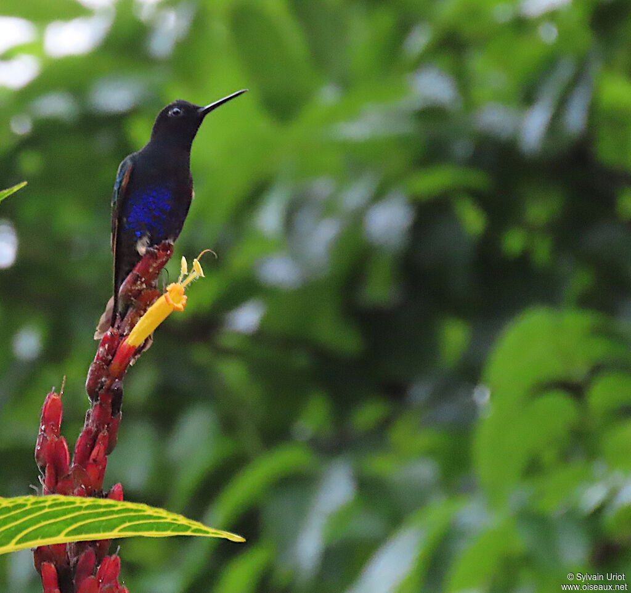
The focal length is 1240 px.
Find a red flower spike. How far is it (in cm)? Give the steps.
Location: (94, 439)
Endpoints: (58, 590), (147, 249)
Size in the image = √((147 - 58)² + (590 - 249)²) = 352 px
Real size ≈ 13.0 cm
Distance = focal length · real size / size in the image = 1240 · 13.0 / 352 = 45.8 cm
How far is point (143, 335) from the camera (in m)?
0.466
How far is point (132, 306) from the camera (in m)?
0.478
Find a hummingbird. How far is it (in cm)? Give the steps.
Location: (155, 188)
Endpoints: (109, 323), (191, 103)
Size in the image = √((191 - 109)² + (323 - 103)²) = 235 px
Real size ≈ 9.7 cm
Distance = focal length · real size / size in the image = 1240 · 9.7 / 235 = 51.2 cm
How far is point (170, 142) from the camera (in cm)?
51.9
